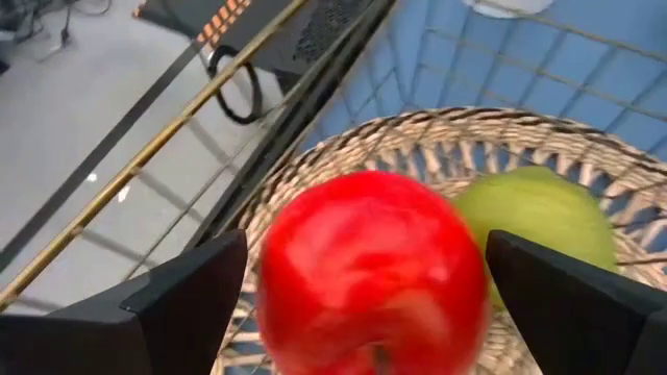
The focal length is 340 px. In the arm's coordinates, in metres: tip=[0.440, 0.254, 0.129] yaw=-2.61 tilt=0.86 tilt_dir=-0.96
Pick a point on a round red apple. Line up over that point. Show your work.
Round red apple: pixel (372, 273)
Where the gripper would land: (367, 249)
Error right in the picture ≈ 0.002 m
Error up in the picture ≈ -0.013 m
Picture right, in the arm's axes = (cos(yaw), sin(yaw)) = (cos(-2.61), sin(-2.61)) = (-0.862, -0.507)
Picture up, in the arm's axes = (-sin(yaw), cos(yaw)) = (0.507, -0.862)
Move = error right × picture right + error up × picture up = 0.002 × (-0.862, -0.507) + (-0.013) × (0.507, -0.862) = (-0.008, 0.010) m
Target = tip + move = (0.440, 0.254) + (-0.008, 0.010) = (0.432, 0.264) m
Distance to move = √((-0.008)² + 0.010²) = 0.013 m
Lined up before moving (within 0.02 m)? 0.013 < 0.02, so yes
